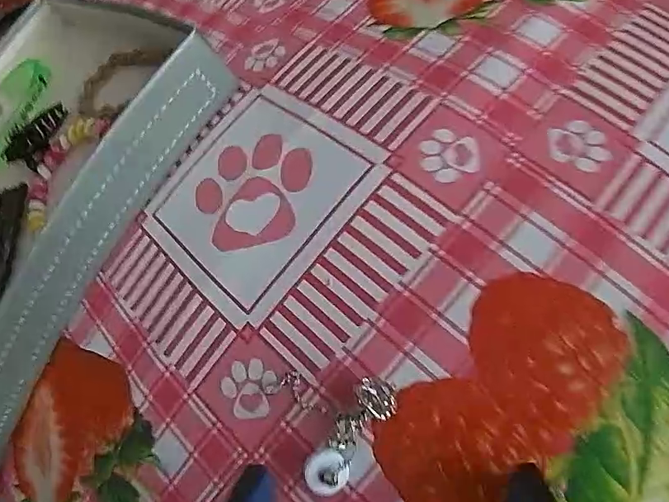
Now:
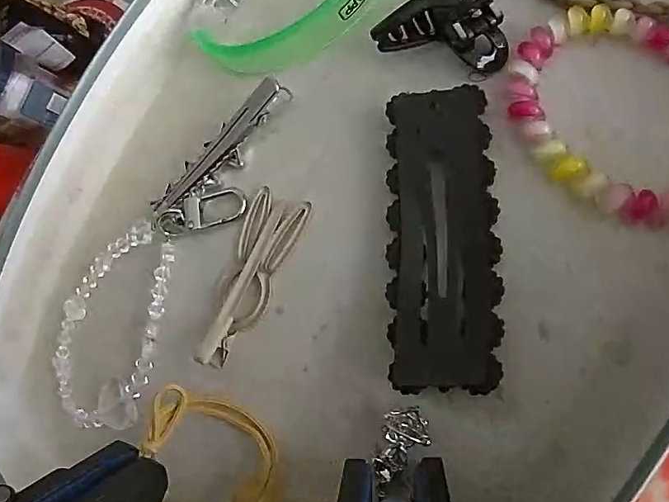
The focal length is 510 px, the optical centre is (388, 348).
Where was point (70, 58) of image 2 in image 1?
hidden
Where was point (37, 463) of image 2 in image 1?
out of view
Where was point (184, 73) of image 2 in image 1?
out of view
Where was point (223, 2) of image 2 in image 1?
out of view
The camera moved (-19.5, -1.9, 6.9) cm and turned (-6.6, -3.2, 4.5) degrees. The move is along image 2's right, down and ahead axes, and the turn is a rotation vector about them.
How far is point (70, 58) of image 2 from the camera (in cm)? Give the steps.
Match in image 1: hidden, so can't triangulate
Depth by eye: about 46.1 cm
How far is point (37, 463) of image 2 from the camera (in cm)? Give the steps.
Match in image 1: out of view, so can't triangulate
Depth by eye: about 17.3 cm
